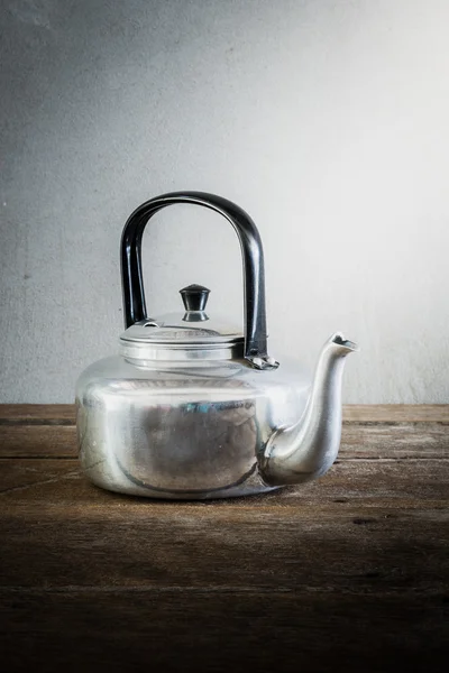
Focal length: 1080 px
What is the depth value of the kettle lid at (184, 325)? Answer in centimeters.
104.5 centimeters
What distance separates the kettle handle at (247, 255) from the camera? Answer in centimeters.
103.2 centimeters
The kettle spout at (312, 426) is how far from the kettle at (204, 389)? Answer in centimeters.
10.5 centimeters
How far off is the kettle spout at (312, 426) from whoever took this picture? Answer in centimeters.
98.4 centimeters
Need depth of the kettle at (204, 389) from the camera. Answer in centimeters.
100.3 centimeters
